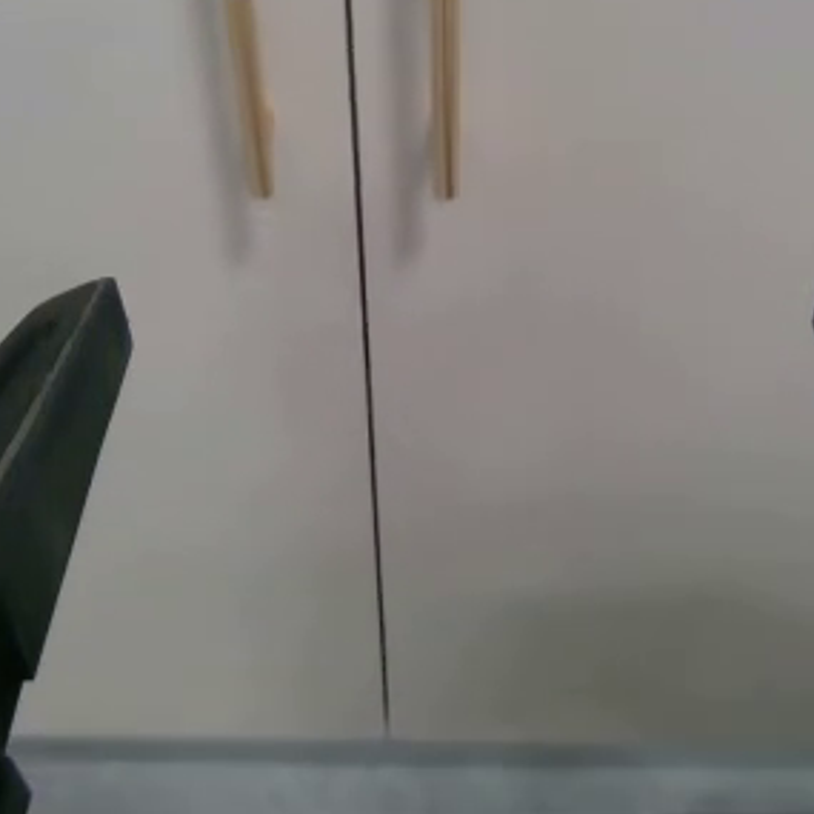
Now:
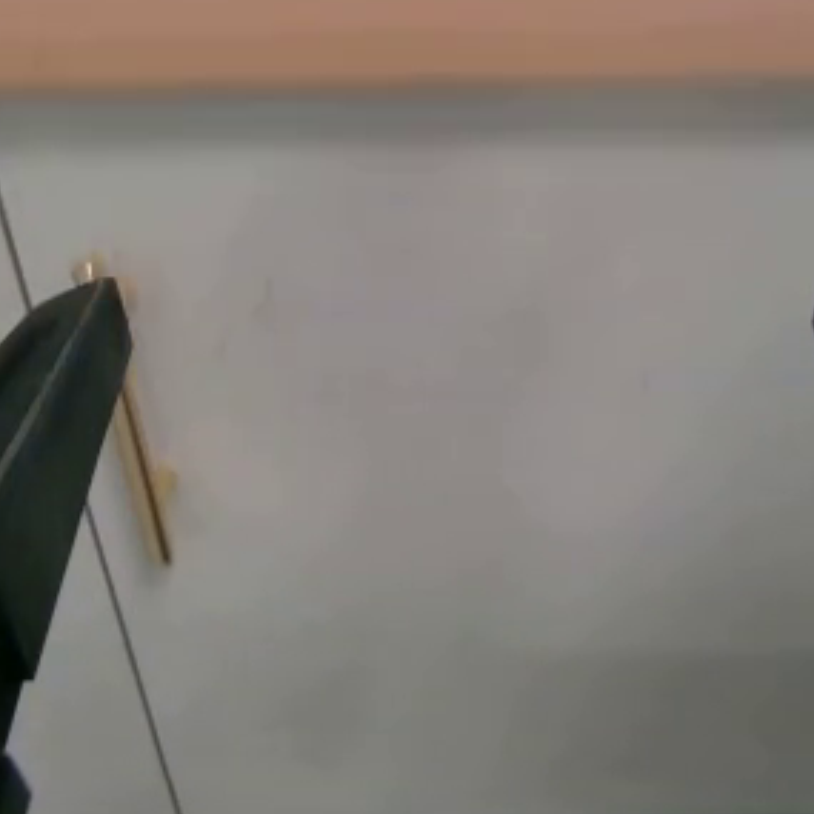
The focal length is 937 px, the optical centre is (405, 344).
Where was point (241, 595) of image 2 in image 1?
[499, 253]
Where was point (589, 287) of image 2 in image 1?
out of view
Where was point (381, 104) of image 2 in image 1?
out of view
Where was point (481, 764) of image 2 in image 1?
[688, 477]
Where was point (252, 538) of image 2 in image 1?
[526, 177]
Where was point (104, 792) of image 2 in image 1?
[309, 518]
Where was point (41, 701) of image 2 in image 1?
[273, 395]
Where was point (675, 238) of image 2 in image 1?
out of view
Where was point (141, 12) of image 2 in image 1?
out of view
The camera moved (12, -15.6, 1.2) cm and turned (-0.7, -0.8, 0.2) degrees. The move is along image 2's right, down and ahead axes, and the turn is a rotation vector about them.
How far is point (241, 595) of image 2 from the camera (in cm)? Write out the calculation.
In image 1: (499, 253)
Lens distortion: small
Without the rotation = (499, 253) rotated by (0.7, 0.8, -0.2) degrees = (512, 241)
Shift in y = 241 - 595 = -354 px
Pixels from centre = 241 - 344 = -103 px
Depth = (focal length · move down - pixels from centre · move ahead) / shift = (937 · (-15.6) - (-103) · 1.2) / (-354) = (-14617.2 - (-123.6)) / (-354) = -14493.6 / (-354) = 40.9 cm
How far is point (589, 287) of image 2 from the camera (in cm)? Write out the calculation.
In image 1: out of view, so can't triangulate
Depth by eye ≈ 31.1 cm
